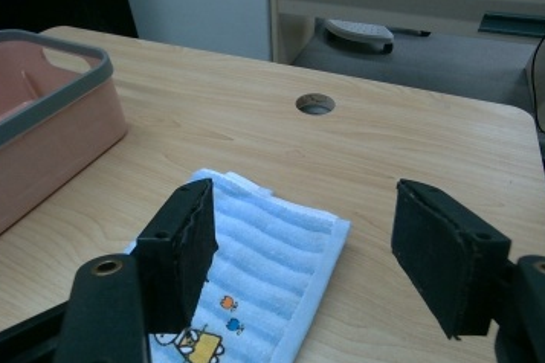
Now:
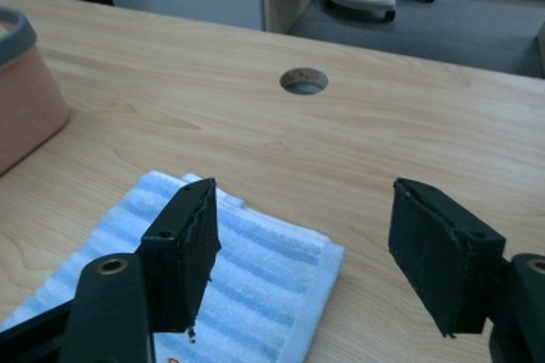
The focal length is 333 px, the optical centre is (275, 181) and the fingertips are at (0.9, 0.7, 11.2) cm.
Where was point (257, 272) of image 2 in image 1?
[285, 240]
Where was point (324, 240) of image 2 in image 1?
[335, 217]
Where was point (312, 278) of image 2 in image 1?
[326, 243]
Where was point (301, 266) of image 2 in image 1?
[318, 235]
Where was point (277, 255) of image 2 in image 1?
[299, 229]
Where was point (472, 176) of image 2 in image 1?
[449, 177]
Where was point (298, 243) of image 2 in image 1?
[316, 220]
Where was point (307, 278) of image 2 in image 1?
[323, 243]
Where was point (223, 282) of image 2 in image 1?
[260, 247]
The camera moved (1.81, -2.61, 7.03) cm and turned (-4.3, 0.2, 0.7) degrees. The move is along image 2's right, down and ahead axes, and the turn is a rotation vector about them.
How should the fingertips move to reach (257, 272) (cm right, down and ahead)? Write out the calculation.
Match in image 1: (285, 240)
Lens distortion: small
Corrected for the turn = (285, 240) rotated by (4.3, -0.2, -0.7) degrees = (284, 214)
Shift in y = 214 - 272 = -58 px
Pixels from centre = 214 - 181 = 33 px
Depth = (focal length * move down - pixels from centre * move ahead) / shift = (333 * (-2.61) - 33 * 7.03) / (-58) = (-869.13 - 231.99) / (-58) = -1101.12 / (-58) = 19.0 cm
Right of the camera = (x - centre x) * depth / focal length = (257 - 275) * 19.0 / 333 = -1.0 cm
Down from the camera = (y - centre y) * depth / focal length = (272 - 181) * 19.0 / 333 = 5.2 cm
Offset = (right, down, depth) - fingertips = (-1.0, 5.2, 19.0) - (0.9, 0.7, 11.2) = (-1.9, 4.5, 7.8) cm
Between the fingers? no
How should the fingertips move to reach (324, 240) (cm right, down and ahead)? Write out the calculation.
Match in image 1: (335, 217)
Lens distortion: small
Corrected for the turn = (335, 217) rotated by (4.3, -0.2, -0.7) degrees = (334, 191)
Shift in y = 191 - 240 = -49 px
Pixels from centre = 191 - 181 = 10 px
Depth = (focal length * move down - pixels from centre * move ahead) / shift = (333 * (-2.61) - 10 * 7.03) / (-49) = (-869.13 - 70.3) / (-49) = -939.43 / (-49) = 19.2 cm
Right of the camera = (x - centre x) * depth / focal length = (324 - 275) * 19.2 / 333 = 2.8 cm
Down from the camera = (y - centre y) * depth / focal length = (240 - 181) * 19.2 / 333 = 3.4 cm
Offset = (right, down, depth) - fingertips = (2.8, 3.4, 19.2) - (0.9, 0.7, 11.2) = (1.9, 2.7, 8.0) cm
Between the fingers? no
